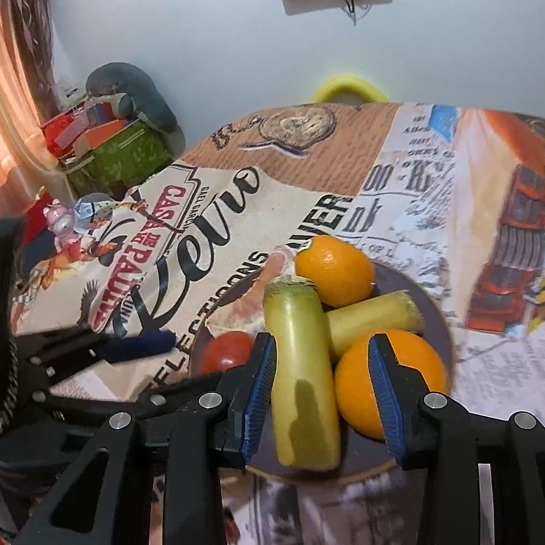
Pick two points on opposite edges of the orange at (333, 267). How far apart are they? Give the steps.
Physical size ≈ 5.7 cm
Edge pixels: (309, 243), (364, 299)
Size in pixels = √((364 − 309)² + (299 − 243)²) = 78 px
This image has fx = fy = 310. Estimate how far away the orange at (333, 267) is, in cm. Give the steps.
Distance = focal length × physical size ÷ size in pixels = 310 × 5.7 ÷ 78 = 22.7 cm
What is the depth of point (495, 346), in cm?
19.9
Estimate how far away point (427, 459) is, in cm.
6.4
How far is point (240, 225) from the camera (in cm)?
36.2
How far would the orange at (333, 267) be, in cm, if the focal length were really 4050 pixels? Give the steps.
Distance = focal length × physical size ÷ size in pixels = 4050 × 5.7 ÷ 78 = 296.0 cm
